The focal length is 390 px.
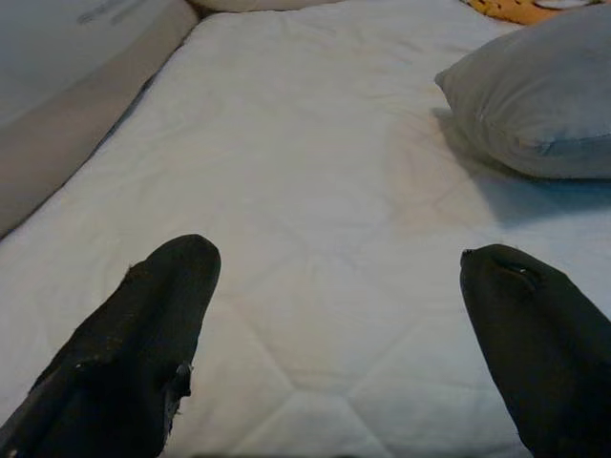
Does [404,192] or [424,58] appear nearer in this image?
[404,192]

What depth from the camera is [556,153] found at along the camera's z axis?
31.9 cm

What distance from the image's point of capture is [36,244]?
0.39 m

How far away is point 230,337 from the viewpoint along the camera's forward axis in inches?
12.43

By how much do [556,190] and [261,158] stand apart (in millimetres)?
333

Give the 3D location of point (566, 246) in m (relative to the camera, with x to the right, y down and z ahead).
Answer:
(0.228, 0.015, 0.347)

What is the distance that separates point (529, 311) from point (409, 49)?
814 millimetres

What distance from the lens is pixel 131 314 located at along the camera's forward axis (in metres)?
0.07

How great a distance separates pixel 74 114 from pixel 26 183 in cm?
12.6

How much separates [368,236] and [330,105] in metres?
0.30

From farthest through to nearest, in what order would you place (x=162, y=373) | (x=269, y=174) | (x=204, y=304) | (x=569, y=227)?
(x=269, y=174), (x=569, y=227), (x=204, y=304), (x=162, y=373)

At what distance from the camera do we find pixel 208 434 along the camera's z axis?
29.8cm

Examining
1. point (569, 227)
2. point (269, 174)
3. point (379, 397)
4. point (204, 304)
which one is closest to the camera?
point (204, 304)

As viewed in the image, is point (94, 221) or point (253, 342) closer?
point (253, 342)

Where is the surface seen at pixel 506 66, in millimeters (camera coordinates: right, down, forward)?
(184, -155, 366)

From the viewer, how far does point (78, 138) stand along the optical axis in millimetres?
513

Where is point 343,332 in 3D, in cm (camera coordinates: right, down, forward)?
(2.6, 8.2, 31.1)

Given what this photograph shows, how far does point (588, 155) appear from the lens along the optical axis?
0.33m

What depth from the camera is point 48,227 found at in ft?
1.36

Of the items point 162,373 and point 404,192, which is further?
point 404,192

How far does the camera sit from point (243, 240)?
383mm

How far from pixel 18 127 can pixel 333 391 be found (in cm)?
43.8

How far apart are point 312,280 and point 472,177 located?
22.2cm
